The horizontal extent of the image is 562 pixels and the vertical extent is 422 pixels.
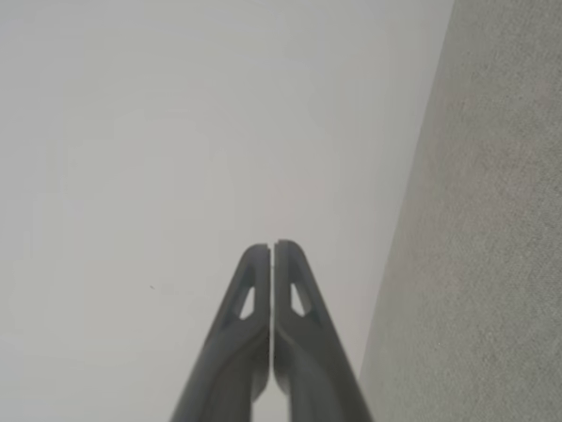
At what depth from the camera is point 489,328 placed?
264 mm

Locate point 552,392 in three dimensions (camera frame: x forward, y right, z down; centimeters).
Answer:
(21.3, 12.1, 8.1)

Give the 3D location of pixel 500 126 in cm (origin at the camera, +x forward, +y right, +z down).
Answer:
(25.4, 12.1, -4.6)

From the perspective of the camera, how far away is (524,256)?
231 mm

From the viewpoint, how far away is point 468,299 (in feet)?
0.95

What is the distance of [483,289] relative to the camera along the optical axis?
10.65 inches

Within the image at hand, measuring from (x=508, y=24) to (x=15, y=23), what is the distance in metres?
0.43

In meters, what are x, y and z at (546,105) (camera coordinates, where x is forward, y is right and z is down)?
(0.213, 0.123, -0.048)

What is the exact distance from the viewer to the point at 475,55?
28.7 centimetres

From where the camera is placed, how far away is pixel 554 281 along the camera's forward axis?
0.684ft

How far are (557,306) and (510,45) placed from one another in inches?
5.37

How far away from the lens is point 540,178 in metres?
0.22

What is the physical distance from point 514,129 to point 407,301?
0.694 feet

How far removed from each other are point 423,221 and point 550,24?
19.0cm

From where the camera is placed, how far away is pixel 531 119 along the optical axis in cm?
22.5

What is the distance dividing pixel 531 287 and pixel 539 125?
77 millimetres

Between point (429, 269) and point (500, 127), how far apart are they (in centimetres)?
14.0

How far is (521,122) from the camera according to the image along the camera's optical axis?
23.5 cm
